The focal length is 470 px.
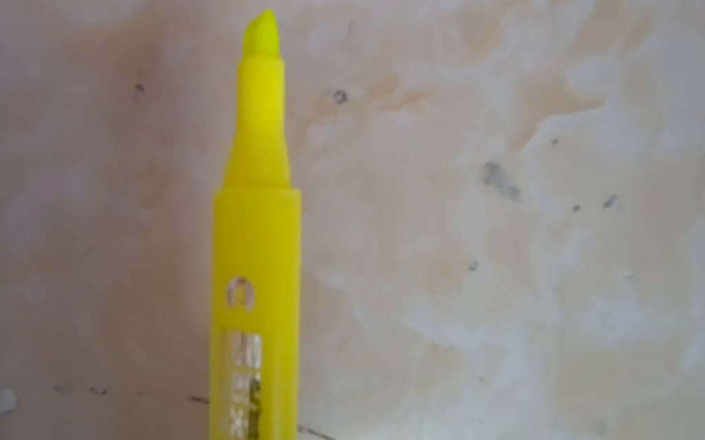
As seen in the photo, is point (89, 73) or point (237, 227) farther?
point (89, 73)

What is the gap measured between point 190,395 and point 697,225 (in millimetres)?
139

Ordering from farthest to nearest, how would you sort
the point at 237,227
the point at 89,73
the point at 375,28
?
the point at 375,28, the point at 89,73, the point at 237,227

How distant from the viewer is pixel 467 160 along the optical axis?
125mm

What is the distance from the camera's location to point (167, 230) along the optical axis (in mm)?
99

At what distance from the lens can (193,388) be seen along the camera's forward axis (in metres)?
0.101

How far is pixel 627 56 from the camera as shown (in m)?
0.140

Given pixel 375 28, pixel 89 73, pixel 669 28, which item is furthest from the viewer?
pixel 669 28

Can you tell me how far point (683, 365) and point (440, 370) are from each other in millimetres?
71

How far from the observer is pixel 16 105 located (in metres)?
0.087

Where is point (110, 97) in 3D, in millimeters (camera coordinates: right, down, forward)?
(-53, -25, 94)

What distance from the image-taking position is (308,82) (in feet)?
0.360

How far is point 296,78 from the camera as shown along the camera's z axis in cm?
10.9

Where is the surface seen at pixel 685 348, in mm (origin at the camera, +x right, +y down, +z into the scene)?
(87, 33, 149)

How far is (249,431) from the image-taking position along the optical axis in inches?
2.63

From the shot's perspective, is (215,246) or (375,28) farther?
(375,28)

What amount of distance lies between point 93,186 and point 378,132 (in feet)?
0.219

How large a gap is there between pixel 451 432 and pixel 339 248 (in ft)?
0.173

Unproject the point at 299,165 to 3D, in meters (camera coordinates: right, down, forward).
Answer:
(-0.013, -0.012, 0.109)

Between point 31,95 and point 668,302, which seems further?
point 668,302

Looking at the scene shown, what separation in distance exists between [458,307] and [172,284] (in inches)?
2.77

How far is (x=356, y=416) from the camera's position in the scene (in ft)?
0.380

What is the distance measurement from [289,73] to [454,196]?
0.160ft
